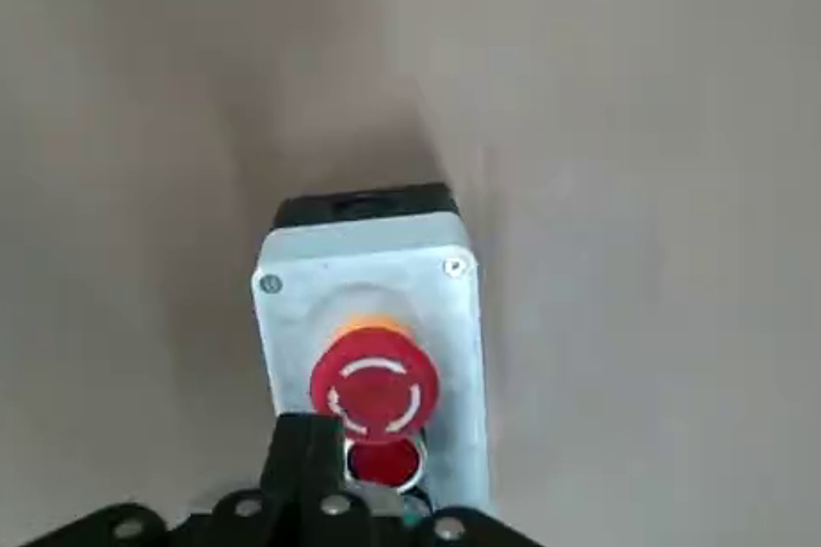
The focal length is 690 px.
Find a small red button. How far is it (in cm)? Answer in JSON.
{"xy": [373, 378], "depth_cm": 20.8}
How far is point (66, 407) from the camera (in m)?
0.316
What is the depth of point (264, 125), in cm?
26.6
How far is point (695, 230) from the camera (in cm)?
27.7
